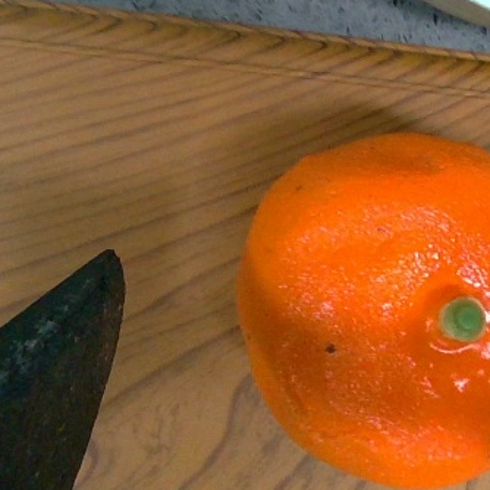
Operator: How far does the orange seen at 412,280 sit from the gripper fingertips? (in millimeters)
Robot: 8 millimeters
